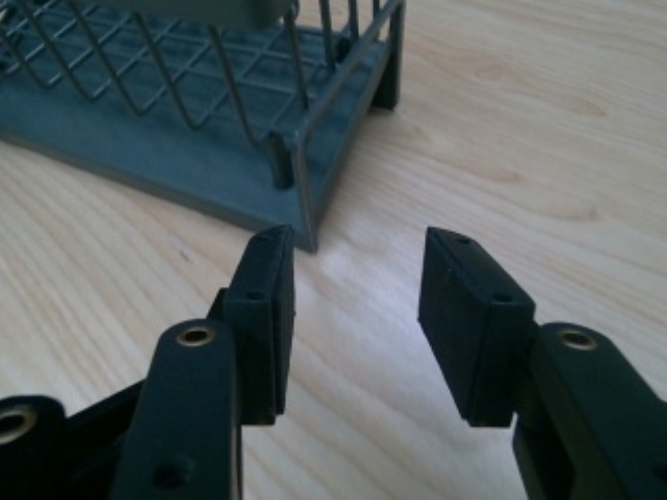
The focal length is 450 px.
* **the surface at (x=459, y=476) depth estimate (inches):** 5.3
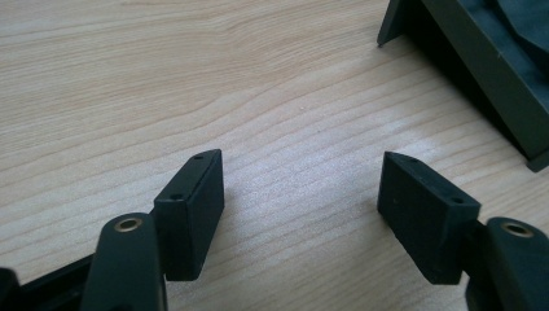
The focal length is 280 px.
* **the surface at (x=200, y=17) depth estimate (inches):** 6.5
